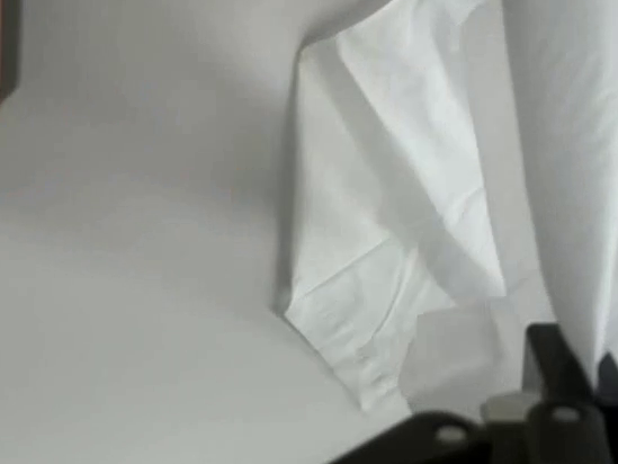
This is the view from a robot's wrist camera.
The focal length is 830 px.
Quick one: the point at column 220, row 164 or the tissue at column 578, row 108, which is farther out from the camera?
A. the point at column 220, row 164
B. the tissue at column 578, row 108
A. the point at column 220, row 164
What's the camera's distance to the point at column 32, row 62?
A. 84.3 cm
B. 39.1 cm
B. 39.1 cm
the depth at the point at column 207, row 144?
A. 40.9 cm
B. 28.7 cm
A. 40.9 cm
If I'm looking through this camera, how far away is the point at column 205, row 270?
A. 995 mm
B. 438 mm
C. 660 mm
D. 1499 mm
B. 438 mm
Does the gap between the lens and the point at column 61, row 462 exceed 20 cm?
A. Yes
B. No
A. Yes
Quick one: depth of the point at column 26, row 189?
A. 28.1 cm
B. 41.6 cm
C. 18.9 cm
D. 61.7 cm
B. 41.6 cm
